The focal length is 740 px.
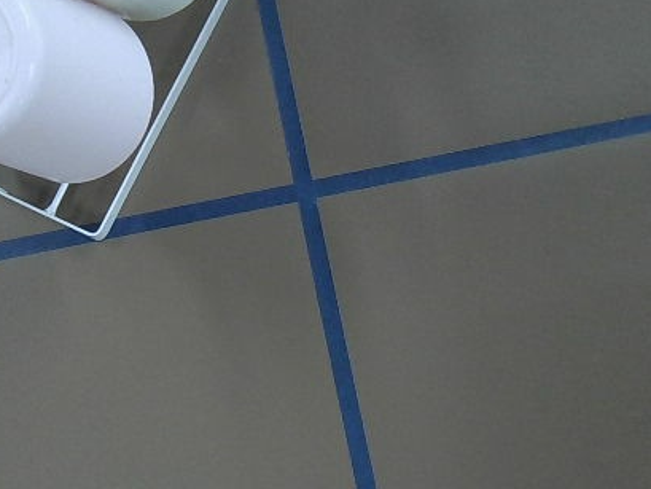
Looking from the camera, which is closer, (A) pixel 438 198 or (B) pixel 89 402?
(B) pixel 89 402

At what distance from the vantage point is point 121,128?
0.946 ft

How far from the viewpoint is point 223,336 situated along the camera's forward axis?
384 millimetres

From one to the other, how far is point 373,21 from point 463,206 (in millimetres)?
112

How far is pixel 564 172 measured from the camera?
1.349 ft

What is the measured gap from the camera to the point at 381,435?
384 mm

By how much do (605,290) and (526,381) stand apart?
0.064 m

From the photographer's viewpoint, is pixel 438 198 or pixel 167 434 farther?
pixel 438 198

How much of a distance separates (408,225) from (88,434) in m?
0.201

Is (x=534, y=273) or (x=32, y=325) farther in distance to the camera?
(x=534, y=273)

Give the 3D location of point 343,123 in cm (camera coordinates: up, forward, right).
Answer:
(6.5, 40.5, 0.9)

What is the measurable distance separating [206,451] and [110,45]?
208mm

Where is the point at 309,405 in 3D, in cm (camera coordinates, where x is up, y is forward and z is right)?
(-8.4, 38.3, -0.8)

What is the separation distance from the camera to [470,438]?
387 mm

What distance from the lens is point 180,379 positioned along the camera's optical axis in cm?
37.9

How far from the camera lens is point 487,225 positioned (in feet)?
1.325

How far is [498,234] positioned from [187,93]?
18.3 centimetres

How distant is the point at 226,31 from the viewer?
1.335ft

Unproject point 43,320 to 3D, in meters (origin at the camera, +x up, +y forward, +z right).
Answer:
(-0.040, 0.377, -0.148)

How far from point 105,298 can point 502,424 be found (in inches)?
8.56

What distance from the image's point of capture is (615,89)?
16.52 inches
